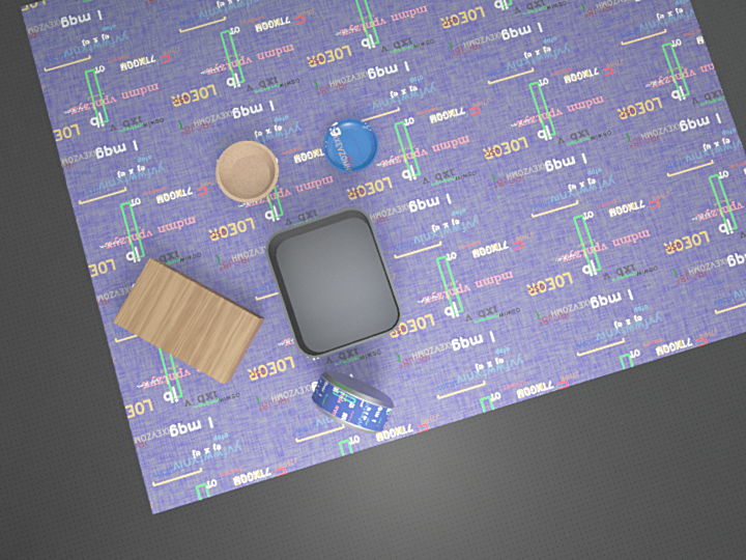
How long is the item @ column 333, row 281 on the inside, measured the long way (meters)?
0.14 m
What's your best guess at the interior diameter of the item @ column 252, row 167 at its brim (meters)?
0.07 m
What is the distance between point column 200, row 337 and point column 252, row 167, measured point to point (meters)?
0.21 m
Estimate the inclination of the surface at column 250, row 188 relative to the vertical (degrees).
89°
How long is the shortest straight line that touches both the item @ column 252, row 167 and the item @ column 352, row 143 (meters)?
0.06 m
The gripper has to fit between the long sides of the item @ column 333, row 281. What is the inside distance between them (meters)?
0.12 m
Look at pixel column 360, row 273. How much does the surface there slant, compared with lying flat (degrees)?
0°
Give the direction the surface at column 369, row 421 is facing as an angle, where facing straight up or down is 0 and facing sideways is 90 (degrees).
32°
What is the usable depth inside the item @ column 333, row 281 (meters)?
0.04 m
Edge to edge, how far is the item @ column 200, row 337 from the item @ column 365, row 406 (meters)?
0.09 m
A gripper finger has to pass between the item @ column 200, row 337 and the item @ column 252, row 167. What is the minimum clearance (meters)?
0.10 m
